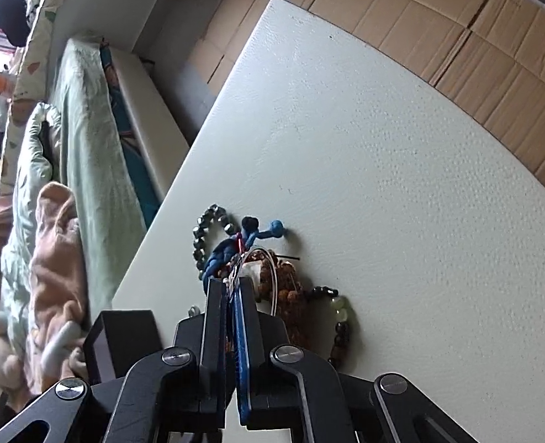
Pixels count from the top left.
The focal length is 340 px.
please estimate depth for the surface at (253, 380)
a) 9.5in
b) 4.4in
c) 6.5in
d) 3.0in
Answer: d
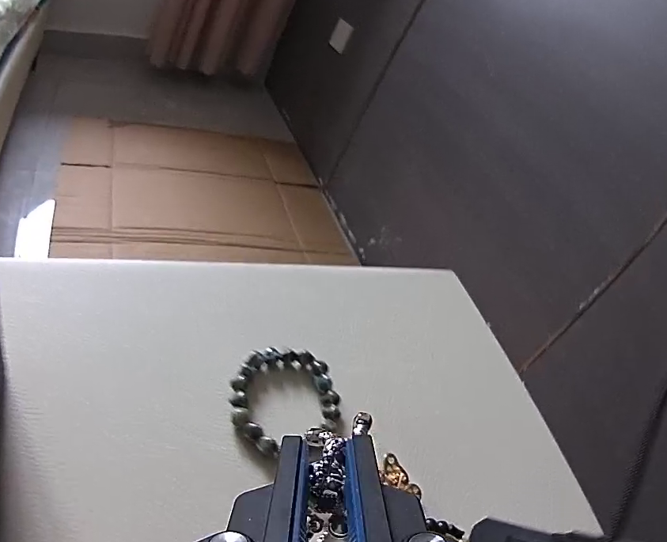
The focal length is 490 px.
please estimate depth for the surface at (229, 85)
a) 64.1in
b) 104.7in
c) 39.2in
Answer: a
